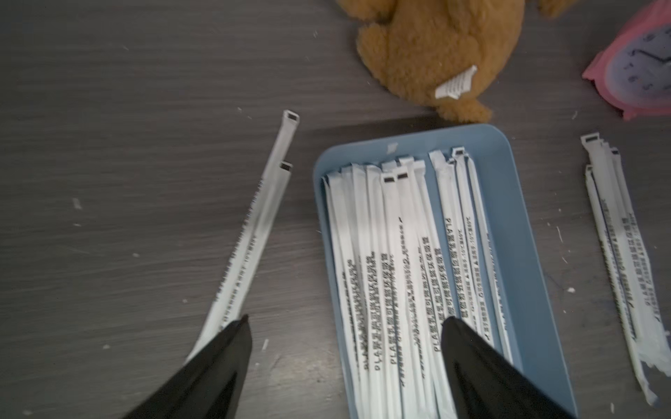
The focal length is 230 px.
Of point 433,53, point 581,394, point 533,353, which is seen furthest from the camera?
point 581,394

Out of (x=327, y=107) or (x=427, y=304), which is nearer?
(x=427, y=304)

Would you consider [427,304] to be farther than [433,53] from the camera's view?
Yes

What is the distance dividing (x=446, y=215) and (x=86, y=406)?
346 mm

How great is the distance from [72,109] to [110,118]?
34 millimetres

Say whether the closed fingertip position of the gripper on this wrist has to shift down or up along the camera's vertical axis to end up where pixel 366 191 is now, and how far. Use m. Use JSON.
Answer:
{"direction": "up", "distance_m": 0.061}

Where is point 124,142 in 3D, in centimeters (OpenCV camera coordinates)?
(-20.1, -5.3, 21.8)

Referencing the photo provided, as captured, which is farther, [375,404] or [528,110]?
[528,110]

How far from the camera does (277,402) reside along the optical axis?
0.207 m

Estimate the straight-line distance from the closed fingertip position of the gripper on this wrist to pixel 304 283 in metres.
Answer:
0.132

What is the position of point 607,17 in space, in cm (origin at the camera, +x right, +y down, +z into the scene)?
(34.2, -22.2, 29.9)

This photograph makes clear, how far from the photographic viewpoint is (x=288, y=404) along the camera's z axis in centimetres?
20.8

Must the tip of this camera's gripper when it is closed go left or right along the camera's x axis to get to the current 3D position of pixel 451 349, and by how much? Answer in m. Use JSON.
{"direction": "right", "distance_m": 0.043}

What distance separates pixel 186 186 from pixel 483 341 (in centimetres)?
24.5

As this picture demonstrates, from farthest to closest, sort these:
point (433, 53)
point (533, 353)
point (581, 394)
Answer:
1. point (581, 394)
2. point (533, 353)
3. point (433, 53)

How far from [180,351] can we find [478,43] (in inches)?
13.02

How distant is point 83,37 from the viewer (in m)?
0.226

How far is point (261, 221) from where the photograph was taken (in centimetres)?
22.2

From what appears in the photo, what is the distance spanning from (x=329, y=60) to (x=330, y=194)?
137mm

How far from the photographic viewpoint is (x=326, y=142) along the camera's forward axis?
23.9 centimetres

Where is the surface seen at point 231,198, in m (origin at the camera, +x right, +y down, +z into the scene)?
(-0.103, -0.004, 0.222)

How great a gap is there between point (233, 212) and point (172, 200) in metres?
0.055

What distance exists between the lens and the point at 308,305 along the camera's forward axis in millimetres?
219

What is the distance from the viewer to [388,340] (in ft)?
0.682

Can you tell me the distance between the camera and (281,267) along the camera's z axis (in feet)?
0.722

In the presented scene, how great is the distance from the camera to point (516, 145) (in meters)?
0.263

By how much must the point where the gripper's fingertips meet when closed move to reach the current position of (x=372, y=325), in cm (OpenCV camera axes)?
(2.7, 5.0, 11.0)
